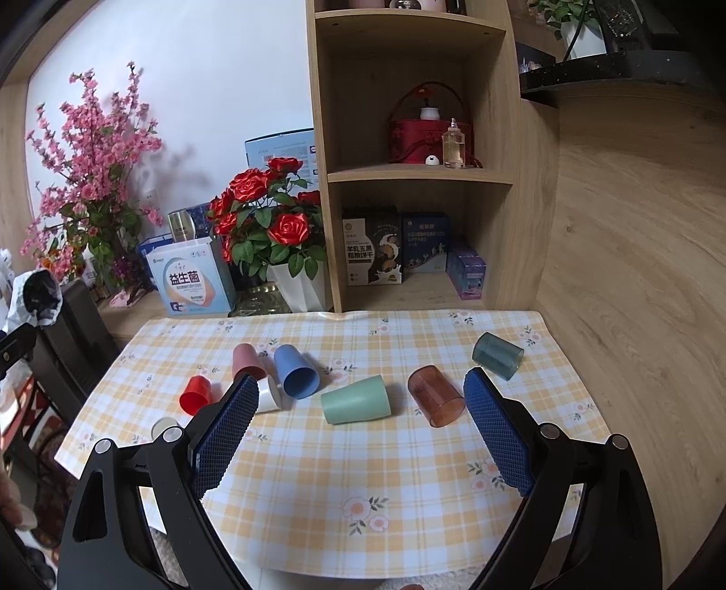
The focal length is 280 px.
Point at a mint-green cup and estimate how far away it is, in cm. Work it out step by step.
Pixel: (361, 400)
Endpoints: (323, 411), (387, 394)
Size in pixels = √((387 − 323)² + (411 − 394)²) = 66 px
True size ≈ 10.4 cm
Distance = focal length × true size ÷ size in pixels = 280 × 10.4 ÷ 66 = 44.1 cm
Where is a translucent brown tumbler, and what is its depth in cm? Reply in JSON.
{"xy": [437, 398], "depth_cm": 40.5}
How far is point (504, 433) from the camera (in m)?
0.07
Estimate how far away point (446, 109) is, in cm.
67.3
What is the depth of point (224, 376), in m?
0.55
